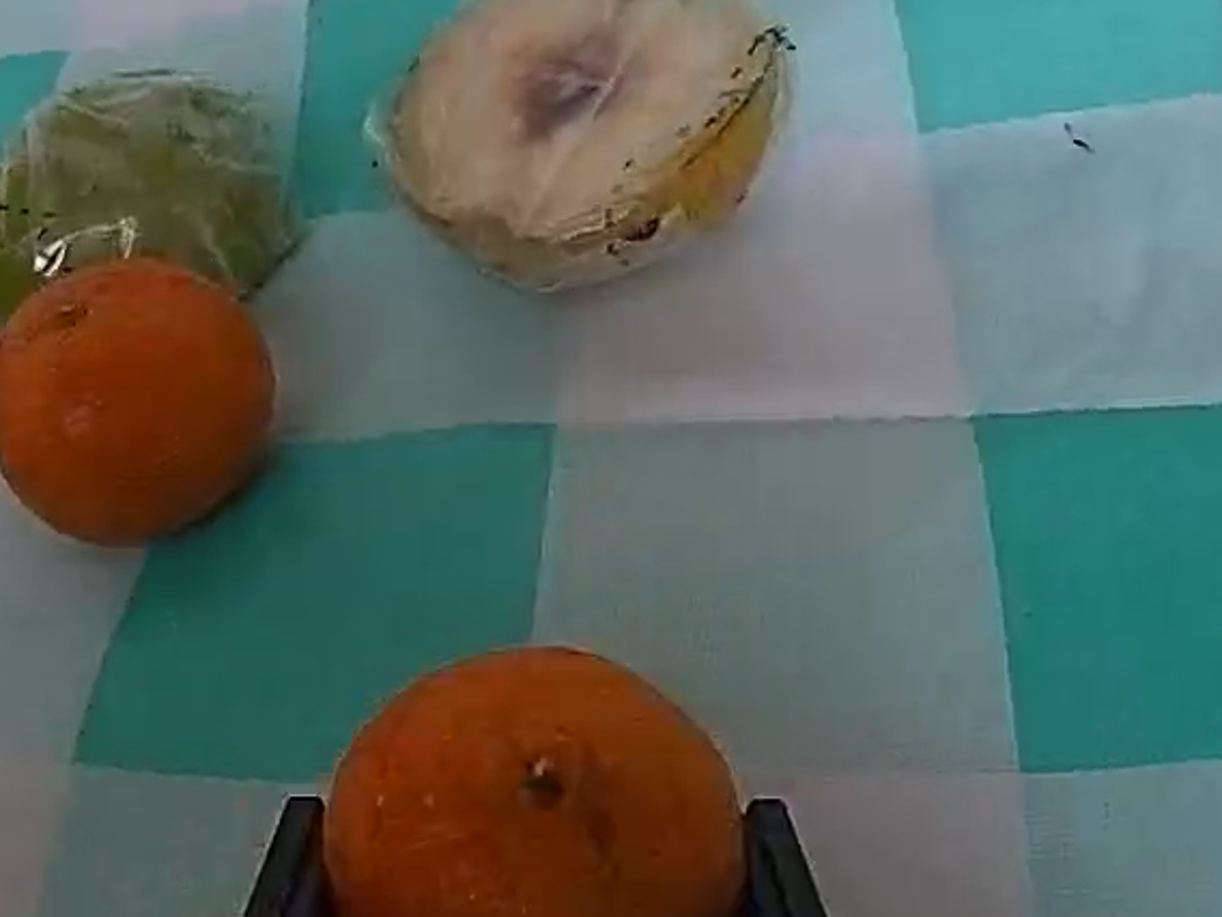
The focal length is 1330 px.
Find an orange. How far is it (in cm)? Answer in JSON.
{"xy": [536, 887], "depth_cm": 9.8}
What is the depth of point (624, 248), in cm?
18.1
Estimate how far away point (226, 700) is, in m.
0.162
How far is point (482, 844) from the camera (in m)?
0.099
